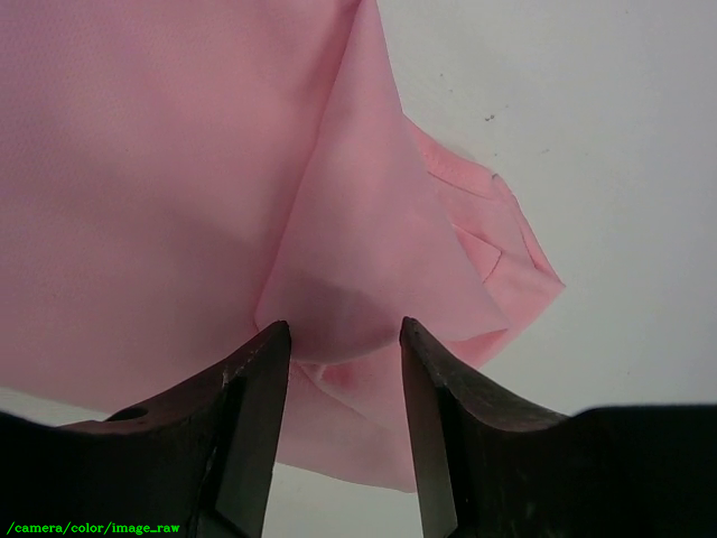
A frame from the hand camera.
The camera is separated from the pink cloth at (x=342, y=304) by eighteen centimetres.
